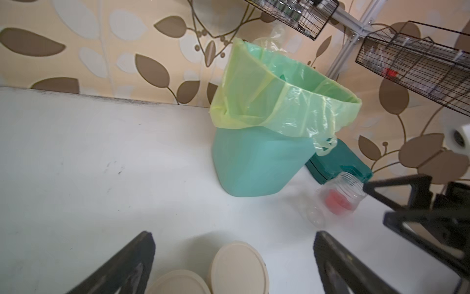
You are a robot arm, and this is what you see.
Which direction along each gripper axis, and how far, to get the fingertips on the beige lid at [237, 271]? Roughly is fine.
0 centimetres right, 15 centimetres down and 6 centimetres forward in the gripper frame.
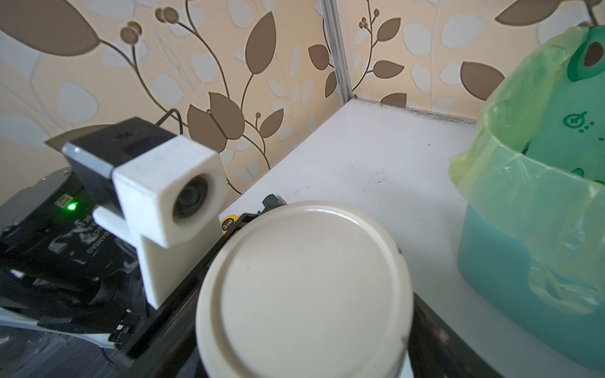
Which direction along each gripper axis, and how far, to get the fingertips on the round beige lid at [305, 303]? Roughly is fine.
0 centimetres left, 2 centimetres up and 1 centimetre back in the gripper frame.
